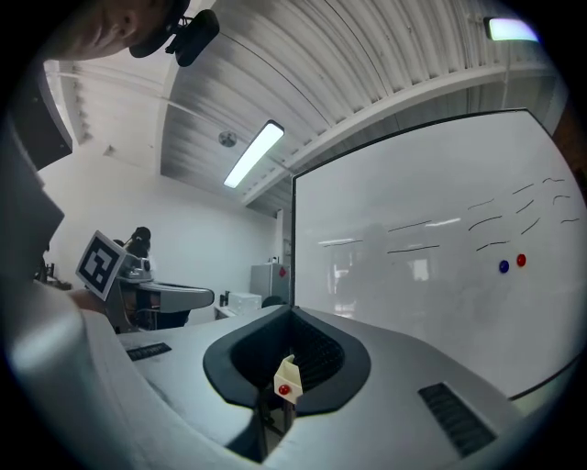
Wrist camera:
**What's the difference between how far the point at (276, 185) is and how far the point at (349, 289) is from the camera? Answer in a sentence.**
Compared with the point at (349, 289), the point at (276, 185) is farther from the lens by 230 centimetres.

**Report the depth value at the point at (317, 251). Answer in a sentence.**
From the lens, the point at (317, 251) is about 47 centimetres away.

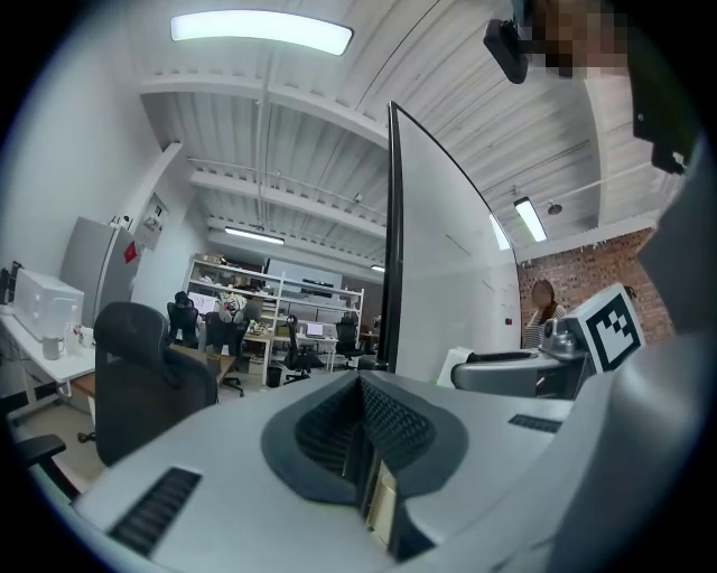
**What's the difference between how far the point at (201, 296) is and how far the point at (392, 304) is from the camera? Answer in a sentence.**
Compared with the point at (392, 304), the point at (201, 296) is farther from the lens by 234 centimetres.

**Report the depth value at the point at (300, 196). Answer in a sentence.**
From the lens, the point at (300, 196) is about 249 centimetres away.

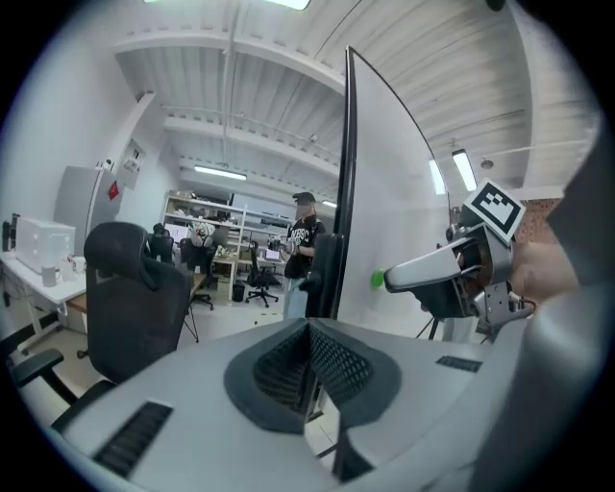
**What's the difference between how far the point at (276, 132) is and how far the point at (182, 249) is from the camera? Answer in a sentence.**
Compared with the point at (182, 249), the point at (276, 132) is farther from the lens by 55 centimetres.

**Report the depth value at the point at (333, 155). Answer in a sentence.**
From the lens, the point at (333, 155) is about 261 centimetres away.

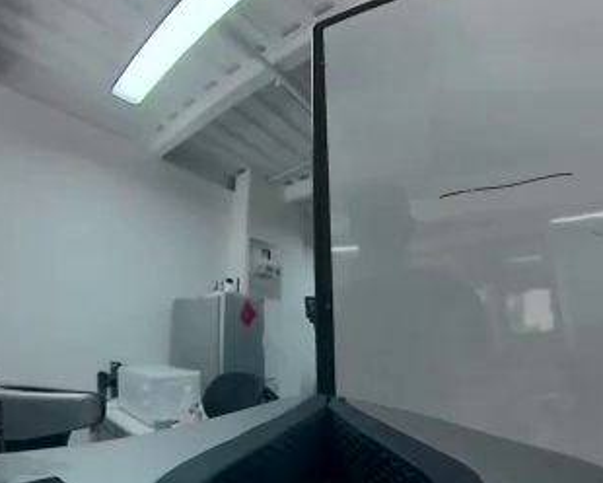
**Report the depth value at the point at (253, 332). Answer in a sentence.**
From the lens, the point at (253, 332) is about 228 centimetres away.

